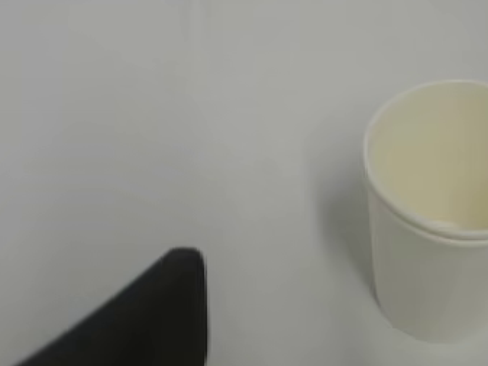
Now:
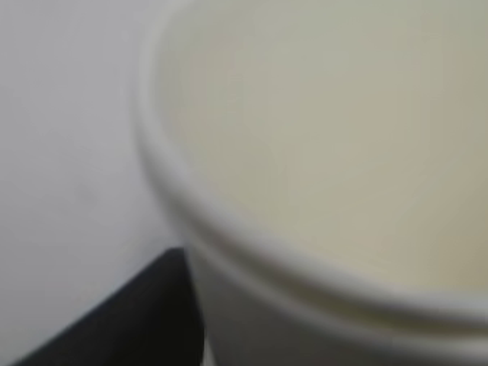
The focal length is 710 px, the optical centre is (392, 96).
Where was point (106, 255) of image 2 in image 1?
[290, 202]
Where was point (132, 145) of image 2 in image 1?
[291, 143]
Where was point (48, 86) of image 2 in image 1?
[240, 107]
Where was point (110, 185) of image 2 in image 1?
[285, 166]
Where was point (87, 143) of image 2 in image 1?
[268, 142]
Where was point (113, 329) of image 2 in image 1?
on the gripper
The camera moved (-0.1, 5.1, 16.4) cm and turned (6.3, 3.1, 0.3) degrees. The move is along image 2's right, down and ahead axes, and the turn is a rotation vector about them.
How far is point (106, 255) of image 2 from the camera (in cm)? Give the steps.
Same point in image 1: (290, 202)
Lens distortion: small
Without the rotation = (290, 202) rotated by (-6.3, -3.1, -0.3) degrees = (248, 286)
Parallax in x = 248 - 106 = 142 px
Pixels from centre = 248 - 392 = -144 px
Depth = (focal length * move right - pixels from centre * move ahead) / parallax = (710 * (-0.1) - (-144) * 16.4) / 142 = (-71 - (-2361.6)) / 142 = 2290.6 / 142 = 16.1 cm
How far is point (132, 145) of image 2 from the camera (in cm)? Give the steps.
Same point in image 1: (291, 143)
Lens distortion: small
Without the rotation = (291, 143) rotated by (-6.3, -3.1, -0.3) degrees = (250, 224)
Parallax in x = 250 - 132 = 118 px
Pixels from centre = 250 - 392 = -142 px
Depth = (focal length * move right - pixels from centre * move ahead) / parallax = (710 * (-0.1) - (-142) * 16.4) / 118 = (-71 - (-2328.8)) / 118 = 2257.8 / 118 = 19.1 cm
